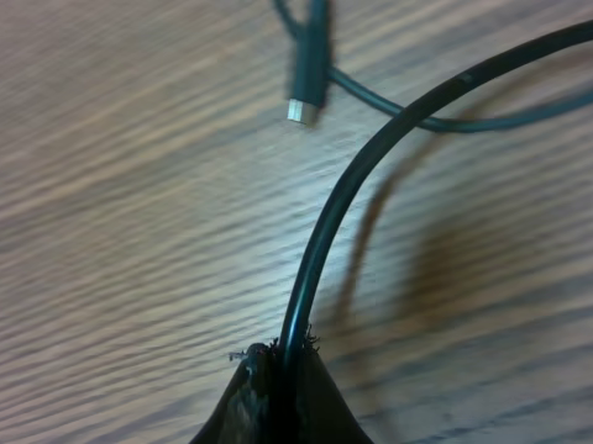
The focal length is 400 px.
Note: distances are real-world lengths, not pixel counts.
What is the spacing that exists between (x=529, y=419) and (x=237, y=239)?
107 millimetres

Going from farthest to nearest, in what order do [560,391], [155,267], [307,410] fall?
1. [155,267]
2. [560,391]
3. [307,410]

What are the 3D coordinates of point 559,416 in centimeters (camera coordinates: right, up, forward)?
(7.7, -5.7, 11.7)

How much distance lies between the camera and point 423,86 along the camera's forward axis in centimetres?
12.9

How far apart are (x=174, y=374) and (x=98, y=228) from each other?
6.4 cm

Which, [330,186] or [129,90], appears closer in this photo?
[330,186]

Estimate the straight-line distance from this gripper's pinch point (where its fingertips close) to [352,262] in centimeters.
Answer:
4.7

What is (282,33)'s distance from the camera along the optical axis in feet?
0.461

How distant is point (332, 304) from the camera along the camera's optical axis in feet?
0.439

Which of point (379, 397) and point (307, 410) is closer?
point (307, 410)

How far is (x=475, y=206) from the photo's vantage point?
4.88 inches

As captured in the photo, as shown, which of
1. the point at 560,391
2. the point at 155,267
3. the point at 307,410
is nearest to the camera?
the point at 307,410

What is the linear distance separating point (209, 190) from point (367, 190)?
2.24 inches

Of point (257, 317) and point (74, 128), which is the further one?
point (74, 128)

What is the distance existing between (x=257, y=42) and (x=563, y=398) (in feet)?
0.494

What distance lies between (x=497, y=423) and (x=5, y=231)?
7.87 inches

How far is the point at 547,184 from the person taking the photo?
4.69 inches

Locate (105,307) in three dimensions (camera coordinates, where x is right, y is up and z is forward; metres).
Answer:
(-0.075, -0.034, 0.156)

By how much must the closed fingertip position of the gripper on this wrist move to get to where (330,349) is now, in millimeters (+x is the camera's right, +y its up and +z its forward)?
(12, -8, 39)

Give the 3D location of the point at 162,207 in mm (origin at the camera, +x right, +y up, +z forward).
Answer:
(-51, 5, 151)

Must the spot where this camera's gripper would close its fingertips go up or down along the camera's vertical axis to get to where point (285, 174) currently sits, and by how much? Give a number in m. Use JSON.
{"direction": "up", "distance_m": 0.051}

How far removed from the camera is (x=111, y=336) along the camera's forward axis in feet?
0.508

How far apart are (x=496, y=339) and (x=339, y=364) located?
49 mm

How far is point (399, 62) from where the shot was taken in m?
0.131

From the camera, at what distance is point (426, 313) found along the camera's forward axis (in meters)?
0.127

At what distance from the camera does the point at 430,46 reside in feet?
0.421

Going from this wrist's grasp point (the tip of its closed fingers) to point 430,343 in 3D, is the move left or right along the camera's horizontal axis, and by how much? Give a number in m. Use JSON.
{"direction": "right", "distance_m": 0.043}
